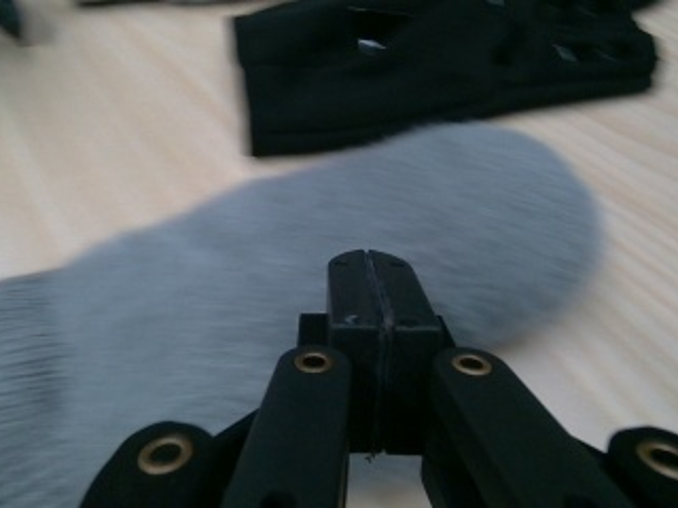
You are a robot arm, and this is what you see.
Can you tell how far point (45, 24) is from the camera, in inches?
9.4in
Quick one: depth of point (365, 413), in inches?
3.2in
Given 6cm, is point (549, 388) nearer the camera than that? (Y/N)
N
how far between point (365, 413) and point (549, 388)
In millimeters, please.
89mm
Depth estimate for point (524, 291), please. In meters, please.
0.159m
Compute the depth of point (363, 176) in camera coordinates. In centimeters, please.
18.4cm
